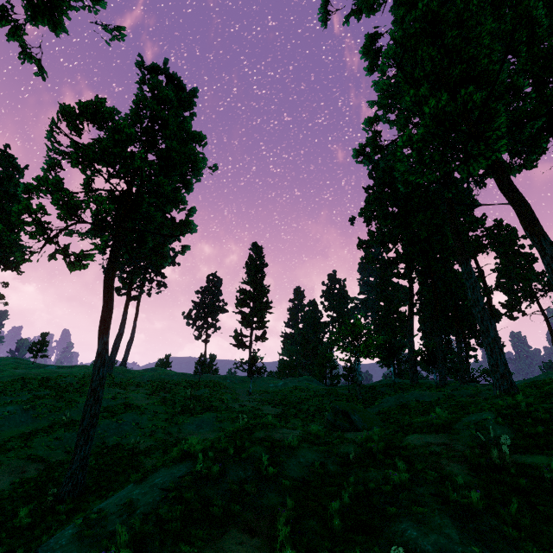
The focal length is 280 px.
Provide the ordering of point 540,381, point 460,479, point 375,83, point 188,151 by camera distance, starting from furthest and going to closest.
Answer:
1. point 540,381
2. point 188,151
3. point 375,83
4. point 460,479

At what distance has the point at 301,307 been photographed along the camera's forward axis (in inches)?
2901

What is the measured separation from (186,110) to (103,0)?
10087 mm

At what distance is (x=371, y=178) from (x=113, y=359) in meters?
42.4

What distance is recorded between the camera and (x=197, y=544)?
507cm

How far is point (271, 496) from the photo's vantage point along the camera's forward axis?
6828 mm

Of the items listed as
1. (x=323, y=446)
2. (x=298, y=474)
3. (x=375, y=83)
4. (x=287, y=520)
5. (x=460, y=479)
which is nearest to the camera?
(x=460, y=479)

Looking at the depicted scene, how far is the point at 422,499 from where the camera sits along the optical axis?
18.3 feet

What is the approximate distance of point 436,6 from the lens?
1039cm

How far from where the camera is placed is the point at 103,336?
11.9m

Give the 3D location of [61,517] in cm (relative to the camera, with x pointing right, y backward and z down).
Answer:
(-692, -891, 776)

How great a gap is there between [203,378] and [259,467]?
3229 centimetres

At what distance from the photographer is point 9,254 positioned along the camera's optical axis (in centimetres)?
3900

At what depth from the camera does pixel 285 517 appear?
5.43 meters

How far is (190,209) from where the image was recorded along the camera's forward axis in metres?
17.5

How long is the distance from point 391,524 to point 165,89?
21101 mm

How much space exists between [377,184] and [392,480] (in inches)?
1189

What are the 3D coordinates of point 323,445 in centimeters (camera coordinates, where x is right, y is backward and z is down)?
(159, -931, 569)

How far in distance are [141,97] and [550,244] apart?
20492mm

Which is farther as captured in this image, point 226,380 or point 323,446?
point 226,380

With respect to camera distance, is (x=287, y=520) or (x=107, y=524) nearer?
(x=287, y=520)

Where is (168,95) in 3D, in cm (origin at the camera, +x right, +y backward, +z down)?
(-643, -1653, -1082)
